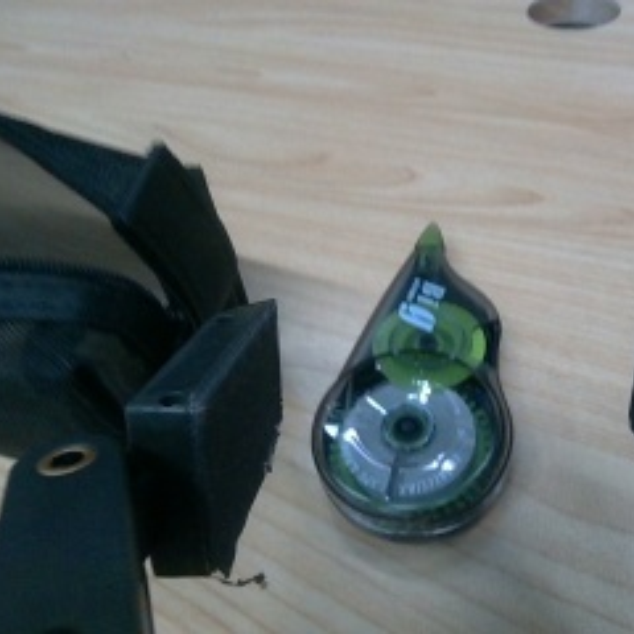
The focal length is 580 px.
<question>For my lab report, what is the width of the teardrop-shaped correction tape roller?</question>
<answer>Around 4.8 centimetres, I'd say.</answer>
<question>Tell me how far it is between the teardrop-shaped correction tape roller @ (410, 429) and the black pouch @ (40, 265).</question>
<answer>That's roughly 8.6 centimetres.</answer>
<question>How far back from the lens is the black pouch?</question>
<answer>About 11.0 centimetres from the camera.</answer>
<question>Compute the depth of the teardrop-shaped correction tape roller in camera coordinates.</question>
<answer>Its depth is about 13.9 centimetres.</answer>
